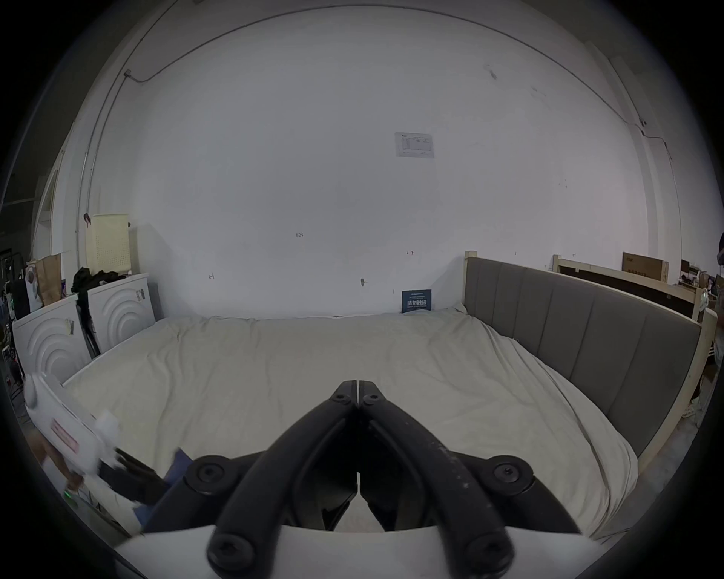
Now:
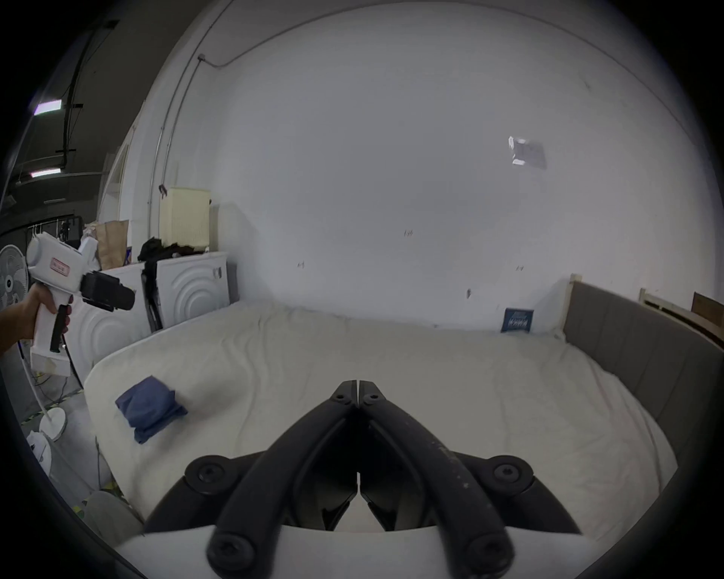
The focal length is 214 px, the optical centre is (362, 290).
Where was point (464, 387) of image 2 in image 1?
[344, 366]
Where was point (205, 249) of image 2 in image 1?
[127, 273]
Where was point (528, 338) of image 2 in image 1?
[427, 316]
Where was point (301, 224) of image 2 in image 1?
[207, 238]
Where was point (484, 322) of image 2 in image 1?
[383, 306]
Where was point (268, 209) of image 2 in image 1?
[179, 226]
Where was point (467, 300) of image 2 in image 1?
[362, 289]
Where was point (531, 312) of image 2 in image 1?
[428, 291]
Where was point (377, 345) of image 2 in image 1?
[275, 340]
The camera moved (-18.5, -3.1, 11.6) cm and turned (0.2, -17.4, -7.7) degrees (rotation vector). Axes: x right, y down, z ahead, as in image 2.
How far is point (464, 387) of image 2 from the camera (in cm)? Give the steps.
Match in image 1: (344, 366)
Lens distortion: too large to triangulate
Depth by eye ~ 53.8 cm
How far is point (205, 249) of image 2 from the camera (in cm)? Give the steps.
Match in image 1: (127, 273)
Lens distortion: too large to triangulate
Depth by eye ~ 135.8 cm
